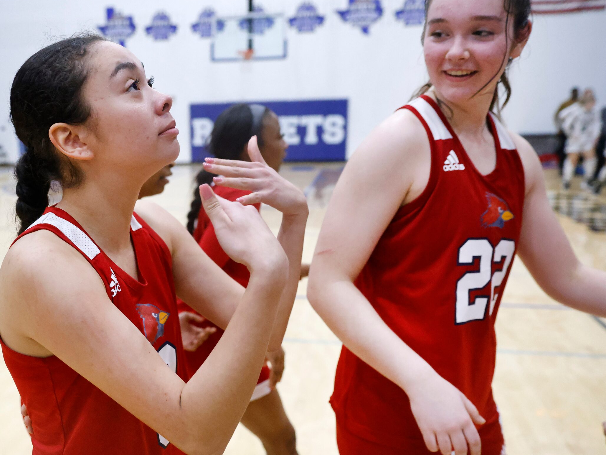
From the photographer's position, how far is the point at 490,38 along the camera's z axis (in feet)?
3.88

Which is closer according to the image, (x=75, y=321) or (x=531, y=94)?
(x=75, y=321)

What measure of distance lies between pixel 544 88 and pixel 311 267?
13323mm

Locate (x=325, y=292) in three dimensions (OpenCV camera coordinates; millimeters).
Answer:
(51, 145, 1185)

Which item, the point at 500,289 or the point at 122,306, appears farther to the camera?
the point at 500,289

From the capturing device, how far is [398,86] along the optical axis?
13.2 meters

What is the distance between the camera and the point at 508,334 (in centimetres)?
389

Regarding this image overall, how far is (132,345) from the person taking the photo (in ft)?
2.96

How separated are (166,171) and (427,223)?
1.04 metres

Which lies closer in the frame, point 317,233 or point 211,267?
point 211,267

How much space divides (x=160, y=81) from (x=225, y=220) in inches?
545

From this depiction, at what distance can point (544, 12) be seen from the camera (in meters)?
12.1

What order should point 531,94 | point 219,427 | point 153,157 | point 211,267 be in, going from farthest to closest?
point 531,94 > point 211,267 > point 153,157 > point 219,427

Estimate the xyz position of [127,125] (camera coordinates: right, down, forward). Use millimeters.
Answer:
(-345, -201, 1018)

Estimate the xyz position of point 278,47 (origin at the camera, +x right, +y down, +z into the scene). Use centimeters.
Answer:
(-61, -450, 1299)

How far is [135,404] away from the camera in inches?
35.3

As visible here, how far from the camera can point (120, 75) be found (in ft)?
3.37

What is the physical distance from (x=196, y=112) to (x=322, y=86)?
3.43 metres

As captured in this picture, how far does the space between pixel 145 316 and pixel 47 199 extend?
382 millimetres

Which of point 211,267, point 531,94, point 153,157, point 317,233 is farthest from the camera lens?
point 531,94

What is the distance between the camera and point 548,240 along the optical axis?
4.72ft

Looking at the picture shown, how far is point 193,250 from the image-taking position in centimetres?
134

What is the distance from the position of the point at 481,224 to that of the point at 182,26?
1394 cm
